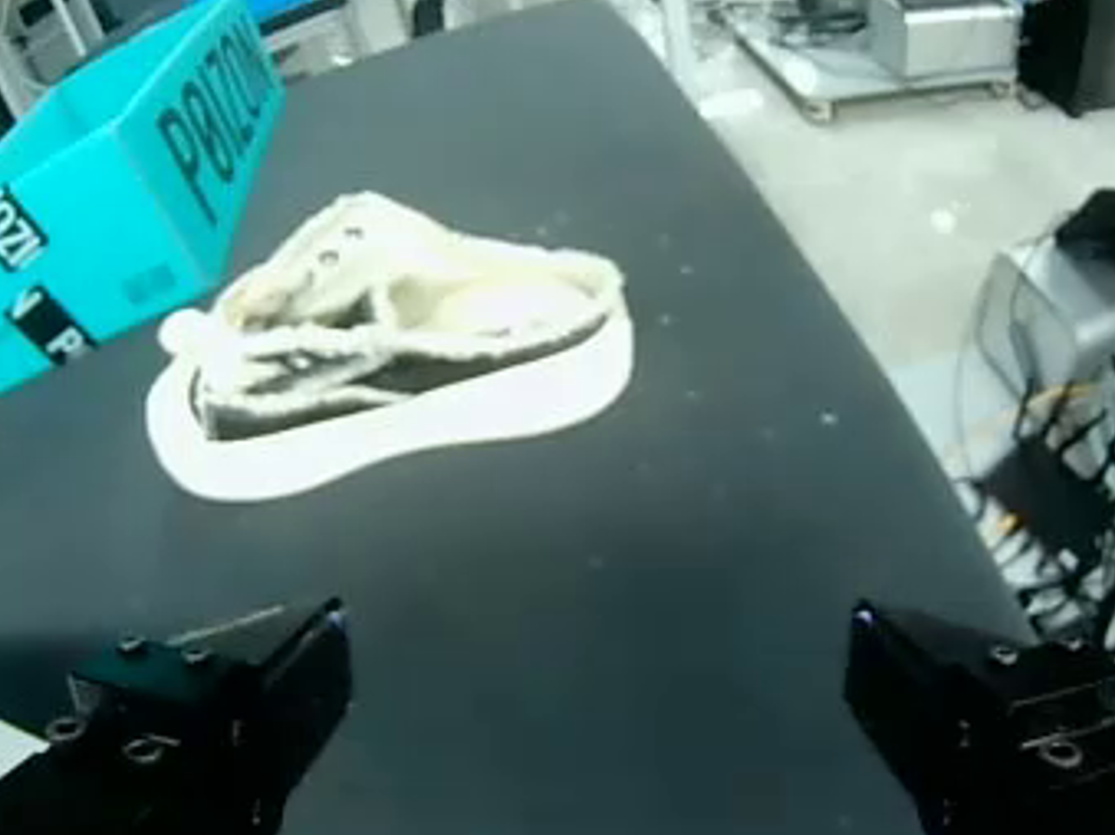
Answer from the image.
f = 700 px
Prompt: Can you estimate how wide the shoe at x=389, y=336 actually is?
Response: 126 mm.

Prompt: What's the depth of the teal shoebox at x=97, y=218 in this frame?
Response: 394 mm.

